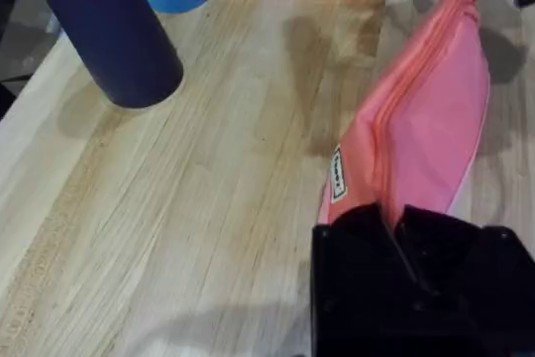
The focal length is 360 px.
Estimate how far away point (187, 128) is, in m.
0.31
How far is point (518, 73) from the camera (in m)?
0.33
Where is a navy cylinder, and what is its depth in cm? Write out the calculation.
Location: (113, 29)
Endpoints: (84, 62), (157, 19)
Size in the image = √((157 − 84)² + (62 − 19)²) = 85 px
Actual size ≈ 6.7 cm
Distance from the camera = focal length × actual size ÷ size in the image = 360 × 6.7 ÷ 85 = 28.4 cm
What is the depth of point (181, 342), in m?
0.24
